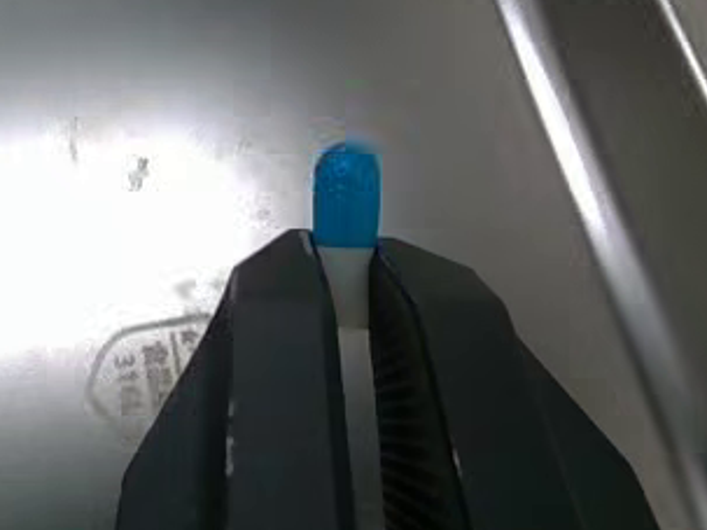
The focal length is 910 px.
length the blue-white capsule seen at (341, 194) please

around 2.1 cm

